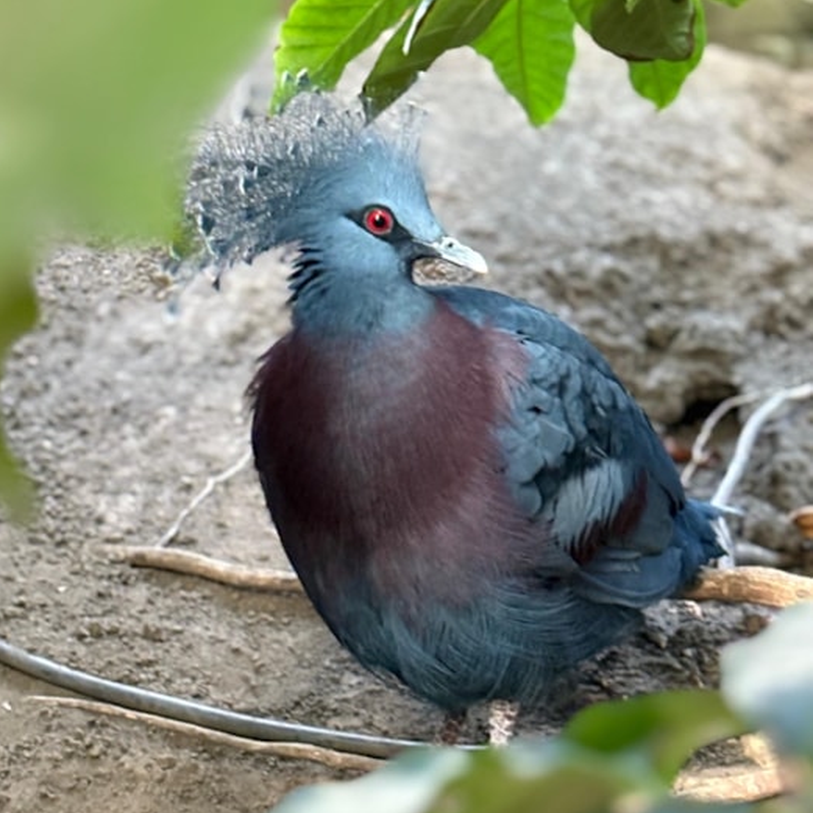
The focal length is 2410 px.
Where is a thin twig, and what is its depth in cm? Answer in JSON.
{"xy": [220, 735], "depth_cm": 168.6}
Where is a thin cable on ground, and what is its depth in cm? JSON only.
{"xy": [100, 684], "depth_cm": 171.2}
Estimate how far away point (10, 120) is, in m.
0.777
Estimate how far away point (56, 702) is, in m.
1.716
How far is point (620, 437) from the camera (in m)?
1.695
